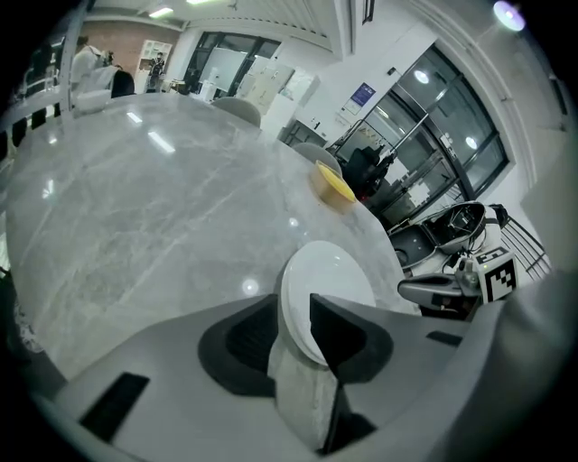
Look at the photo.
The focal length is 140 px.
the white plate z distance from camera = 158 mm
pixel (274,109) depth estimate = 2111 mm
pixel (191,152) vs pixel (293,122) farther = pixel (293,122)
